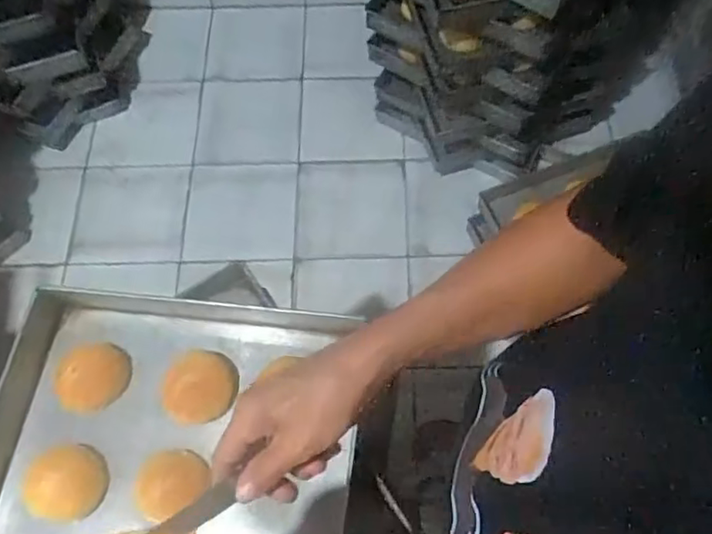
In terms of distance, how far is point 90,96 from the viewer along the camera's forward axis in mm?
1792

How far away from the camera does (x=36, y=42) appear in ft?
5.248

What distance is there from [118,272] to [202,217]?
279 millimetres

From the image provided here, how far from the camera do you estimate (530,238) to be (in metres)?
0.444

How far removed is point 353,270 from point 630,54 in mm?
886

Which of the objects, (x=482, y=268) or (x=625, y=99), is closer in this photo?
(x=482, y=268)

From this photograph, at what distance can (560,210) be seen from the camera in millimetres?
443

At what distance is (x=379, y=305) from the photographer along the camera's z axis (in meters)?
1.611

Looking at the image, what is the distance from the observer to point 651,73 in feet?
5.517

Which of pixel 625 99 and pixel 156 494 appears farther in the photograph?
pixel 625 99

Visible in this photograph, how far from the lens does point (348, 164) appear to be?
1.785 m

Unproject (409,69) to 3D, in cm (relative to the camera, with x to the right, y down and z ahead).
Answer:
(15.0, -54.2, 164.8)

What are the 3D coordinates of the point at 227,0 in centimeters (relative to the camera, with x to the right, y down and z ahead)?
(-42.1, -88.5, 203.4)

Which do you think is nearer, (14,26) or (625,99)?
(14,26)

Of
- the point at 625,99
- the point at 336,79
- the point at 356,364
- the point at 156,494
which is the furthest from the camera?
the point at 336,79

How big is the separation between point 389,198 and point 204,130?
1.991 ft

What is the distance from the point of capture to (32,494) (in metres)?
0.743

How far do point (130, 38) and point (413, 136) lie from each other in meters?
0.919

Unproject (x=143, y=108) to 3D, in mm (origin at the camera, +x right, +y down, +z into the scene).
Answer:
(-649, -488, 1903)

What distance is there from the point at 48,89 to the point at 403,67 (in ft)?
3.170

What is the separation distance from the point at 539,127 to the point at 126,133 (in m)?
1.210

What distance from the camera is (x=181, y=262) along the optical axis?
5.515 ft

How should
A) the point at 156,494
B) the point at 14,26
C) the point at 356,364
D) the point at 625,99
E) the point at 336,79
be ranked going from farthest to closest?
1. the point at 336,79
2. the point at 625,99
3. the point at 14,26
4. the point at 156,494
5. the point at 356,364
